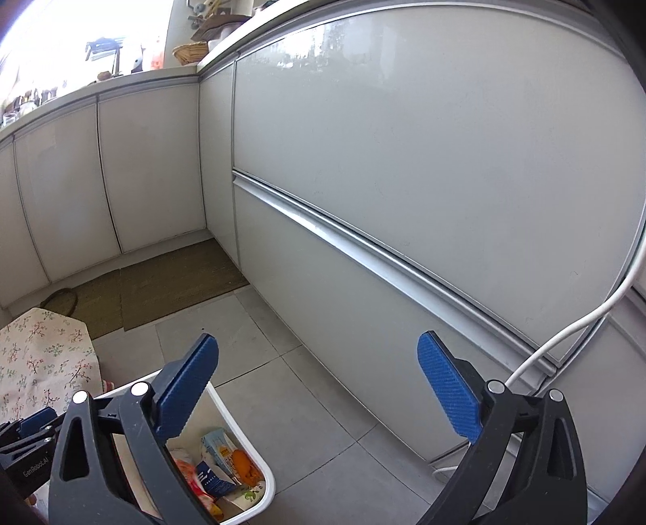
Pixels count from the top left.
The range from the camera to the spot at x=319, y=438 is 445 millimetres.
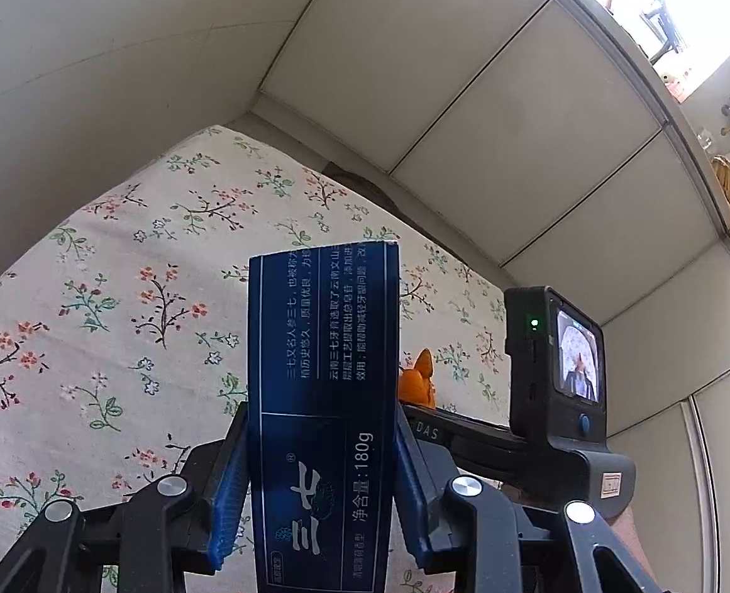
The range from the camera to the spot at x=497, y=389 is 397 millimetres.
